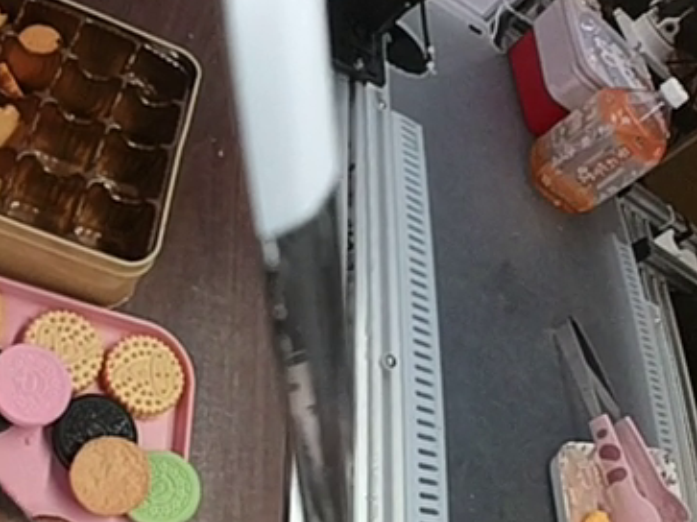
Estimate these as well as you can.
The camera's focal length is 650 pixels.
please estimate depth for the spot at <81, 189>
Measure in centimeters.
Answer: Approximately 34.3 cm.
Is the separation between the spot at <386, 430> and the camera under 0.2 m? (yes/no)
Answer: No
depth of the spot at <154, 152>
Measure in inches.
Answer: About 15.1 in.
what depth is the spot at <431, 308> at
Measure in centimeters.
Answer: It's roughly 52.9 cm from the lens.
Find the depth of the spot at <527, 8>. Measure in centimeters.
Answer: 86.5 cm from the camera.
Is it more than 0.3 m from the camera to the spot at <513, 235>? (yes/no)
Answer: Yes
